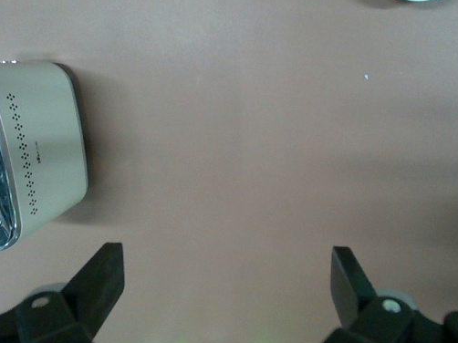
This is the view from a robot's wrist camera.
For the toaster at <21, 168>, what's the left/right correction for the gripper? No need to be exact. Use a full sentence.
For the fingers to line up with the toaster at <21, 168>, the hand should shift 0.29m left.
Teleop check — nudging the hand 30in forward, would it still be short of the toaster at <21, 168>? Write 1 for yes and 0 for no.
0
